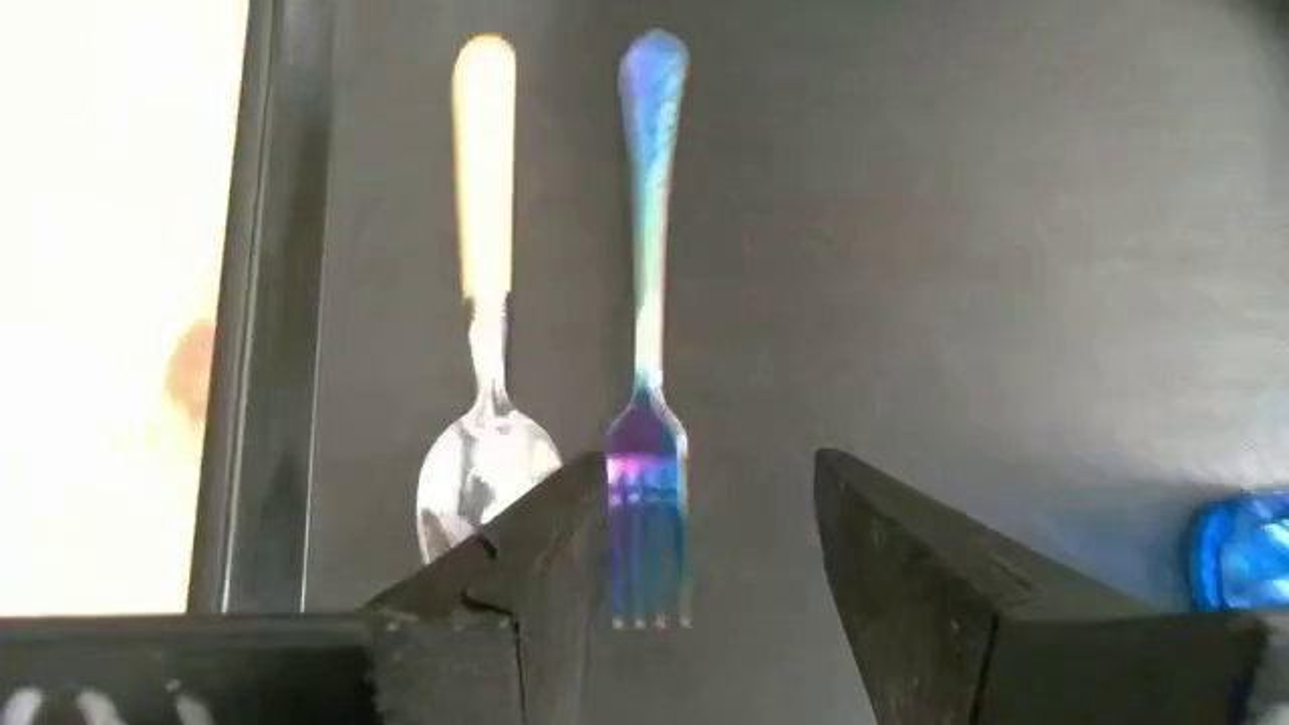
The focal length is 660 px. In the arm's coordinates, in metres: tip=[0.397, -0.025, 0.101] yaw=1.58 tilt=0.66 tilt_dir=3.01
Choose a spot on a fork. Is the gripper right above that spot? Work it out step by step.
Fork: pixel (647, 452)
Spot straight below the gripper: (652, 515)
Gap right in the image ~ -0.002 m
Gap up in the image ~ 0.020 m
Image right, in the arm's axes = (cos(yaw), sin(yaw)) = (cos(1.58), sin(1.58)) = (-0.009, 1.000)
Image up, in the arm's axes = (-sin(yaw), cos(yaw)) = (-1.000, -0.009)
Move = gap right * image right + gap up * image up = -0.002 * (-0.009, 1.000) + 0.020 * (-1.000, -0.009) = (-0.020, -0.002) m
New position = tip + move = (0.397, -0.025) + (-0.020, -0.002) = (0.377, -0.027) m
Distance to move = sqrt((-0.020)**2 + (-0.002)**2) = 0.02010 m
Lined up (within 0.02 m)? 0.02010 >= 0.02, so no
